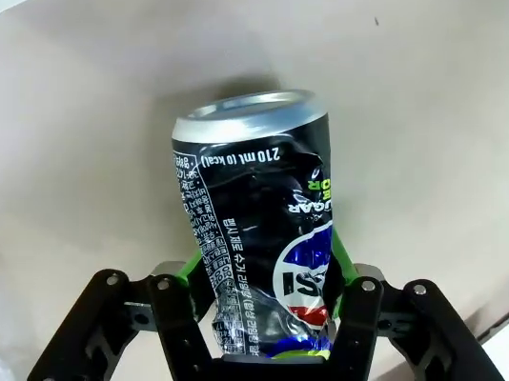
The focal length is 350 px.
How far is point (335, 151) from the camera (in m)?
0.152
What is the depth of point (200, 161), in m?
0.099
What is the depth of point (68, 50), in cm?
11.4
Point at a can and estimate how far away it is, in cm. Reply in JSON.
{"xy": [252, 152], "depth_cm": 9.6}
